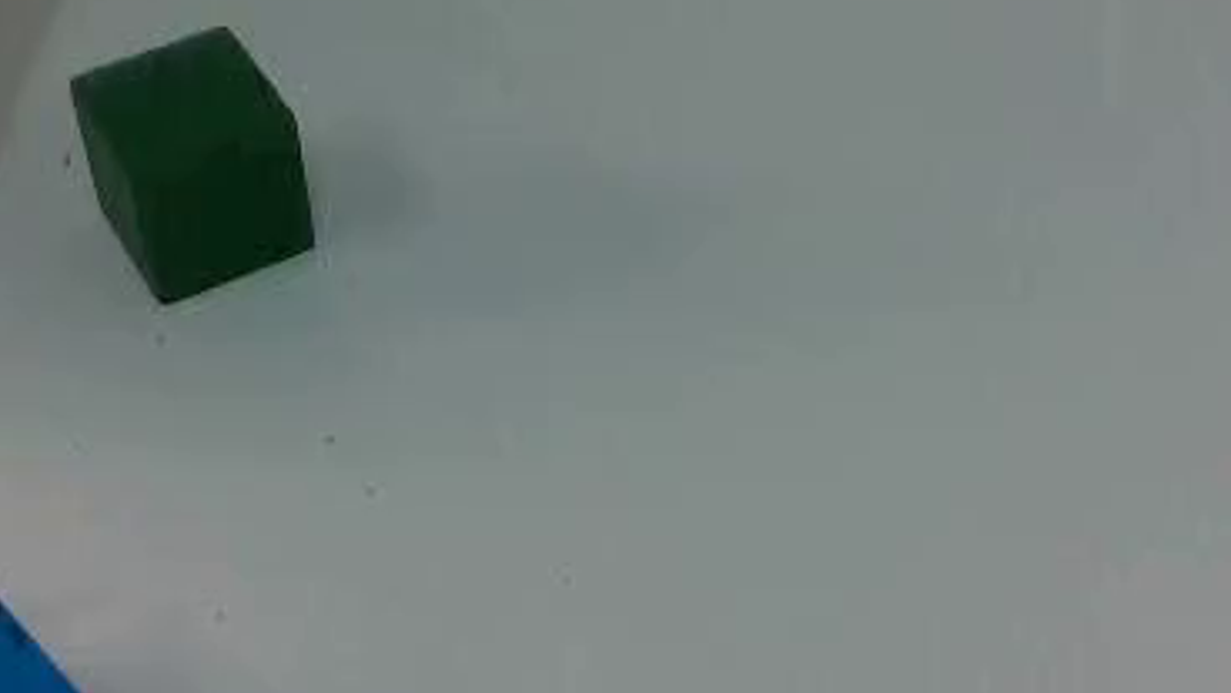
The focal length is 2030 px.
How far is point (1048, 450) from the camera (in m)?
0.534
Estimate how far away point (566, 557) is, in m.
0.513
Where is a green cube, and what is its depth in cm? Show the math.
Position in the image: (192, 138)
Opposite edges: (159, 47), (235, 276)
Span in pixels = √((235 - 159)² + (276 - 47)²) = 241 px
Actual span ≈ 6.7 cm
Depth = focal length × actual span / span in pixels = 2030 × 6.7 / 241 = 56.4 cm
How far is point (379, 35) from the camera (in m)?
0.662
